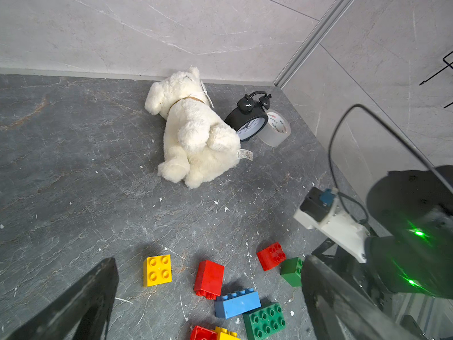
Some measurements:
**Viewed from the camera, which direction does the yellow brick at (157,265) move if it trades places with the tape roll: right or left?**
right

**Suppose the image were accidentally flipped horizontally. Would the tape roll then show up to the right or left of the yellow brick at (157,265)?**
left

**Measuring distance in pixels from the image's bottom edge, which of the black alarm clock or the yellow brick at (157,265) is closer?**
the yellow brick

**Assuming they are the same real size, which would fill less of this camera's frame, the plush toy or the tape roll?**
the tape roll

